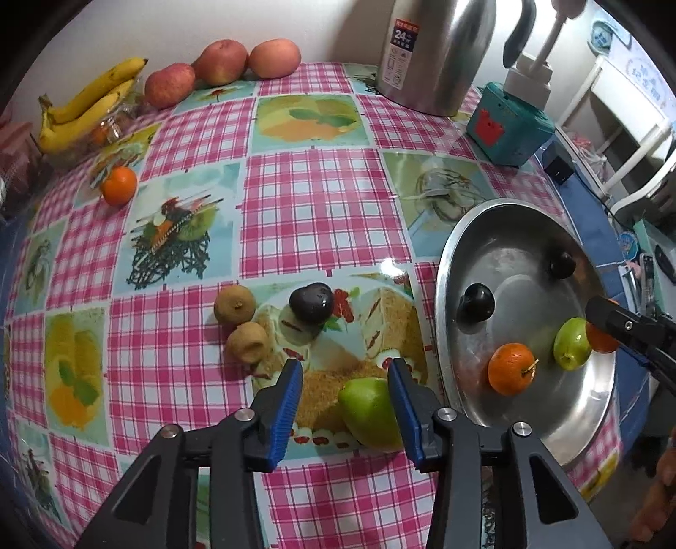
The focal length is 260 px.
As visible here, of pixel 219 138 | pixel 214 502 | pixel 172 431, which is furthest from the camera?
pixel 219 138

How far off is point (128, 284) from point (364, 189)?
210 mm

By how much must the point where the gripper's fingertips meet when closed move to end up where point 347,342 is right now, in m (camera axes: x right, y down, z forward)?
(0.004, -0.006, 0.032)

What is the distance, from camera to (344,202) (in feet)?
0.635

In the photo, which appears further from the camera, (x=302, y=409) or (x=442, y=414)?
(x=302, y=409)

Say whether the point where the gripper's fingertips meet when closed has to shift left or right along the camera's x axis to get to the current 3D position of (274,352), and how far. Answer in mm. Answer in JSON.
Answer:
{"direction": "left", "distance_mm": 42}

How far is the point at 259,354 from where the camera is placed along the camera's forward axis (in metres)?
0.139

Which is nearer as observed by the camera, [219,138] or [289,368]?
[289,368]

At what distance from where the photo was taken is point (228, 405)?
141mm

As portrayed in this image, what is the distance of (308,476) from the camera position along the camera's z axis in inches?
5.20

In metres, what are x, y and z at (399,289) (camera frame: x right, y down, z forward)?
(0.040, -0.005, 0.176)

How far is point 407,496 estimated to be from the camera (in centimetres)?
13.0

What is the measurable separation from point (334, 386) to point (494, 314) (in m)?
0.134

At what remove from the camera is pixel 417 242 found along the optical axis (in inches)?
7.49

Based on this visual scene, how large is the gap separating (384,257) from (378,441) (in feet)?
0.400

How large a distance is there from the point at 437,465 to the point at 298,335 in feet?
0.382

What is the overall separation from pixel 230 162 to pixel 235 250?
9.7 cm

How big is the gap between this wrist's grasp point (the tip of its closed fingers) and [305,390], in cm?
3.7

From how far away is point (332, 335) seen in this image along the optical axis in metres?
0.162

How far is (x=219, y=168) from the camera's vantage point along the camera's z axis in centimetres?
19.6

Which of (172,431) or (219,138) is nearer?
(172,431)

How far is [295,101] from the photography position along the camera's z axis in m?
0.236

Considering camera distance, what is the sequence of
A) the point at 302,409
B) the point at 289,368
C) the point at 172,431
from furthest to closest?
the point at 302,409, the point at 289,368, the point at 172,431

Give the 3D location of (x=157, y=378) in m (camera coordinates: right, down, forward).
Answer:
(-0.127, 0.056, 0.139)

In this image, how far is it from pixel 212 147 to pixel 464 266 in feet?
0.838

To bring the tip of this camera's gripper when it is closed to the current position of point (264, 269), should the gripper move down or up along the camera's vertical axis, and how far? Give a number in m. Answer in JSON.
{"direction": "up", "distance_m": 0.054}

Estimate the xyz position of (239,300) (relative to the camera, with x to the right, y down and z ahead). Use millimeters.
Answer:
(-59, 2, 141)
